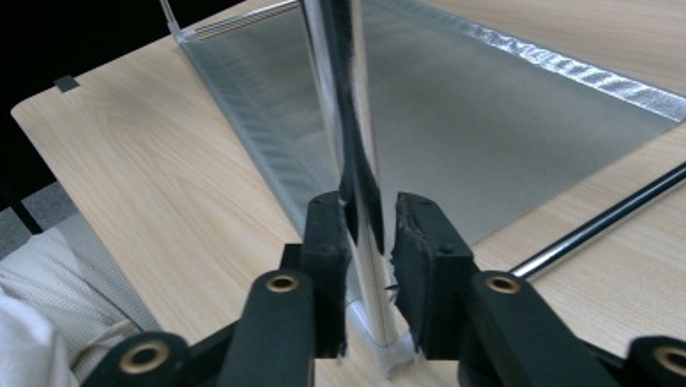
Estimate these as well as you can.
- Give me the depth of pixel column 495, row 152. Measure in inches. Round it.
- 10 inches.
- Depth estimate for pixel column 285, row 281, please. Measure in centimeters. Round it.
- 7 centimeters.
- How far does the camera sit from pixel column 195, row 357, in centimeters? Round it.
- 6 centimeters.
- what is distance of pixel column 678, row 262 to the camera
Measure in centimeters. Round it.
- 19 centimeters.
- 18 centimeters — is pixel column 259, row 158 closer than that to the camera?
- No.
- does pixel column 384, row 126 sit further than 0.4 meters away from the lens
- No.
